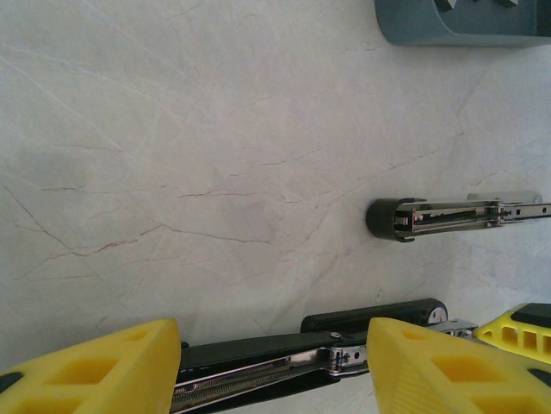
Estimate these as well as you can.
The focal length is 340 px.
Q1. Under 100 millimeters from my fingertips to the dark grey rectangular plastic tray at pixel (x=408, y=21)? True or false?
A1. False

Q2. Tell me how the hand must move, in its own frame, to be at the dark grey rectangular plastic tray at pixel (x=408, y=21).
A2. Right: 83 millimeters; up: 85 millimeters; forward: 163 millimeters

